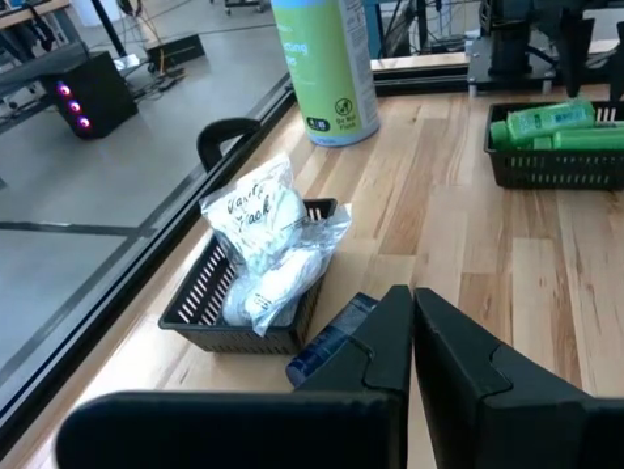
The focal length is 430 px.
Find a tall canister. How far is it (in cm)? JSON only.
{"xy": [322, 28], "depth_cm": 50.5}
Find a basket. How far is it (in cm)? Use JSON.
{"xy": [191, 316], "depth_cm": 35.4}
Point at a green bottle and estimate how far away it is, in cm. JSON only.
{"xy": [569, 115], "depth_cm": 42.0}
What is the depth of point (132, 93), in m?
3.896
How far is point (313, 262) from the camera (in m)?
0.315
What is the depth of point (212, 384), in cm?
34.1
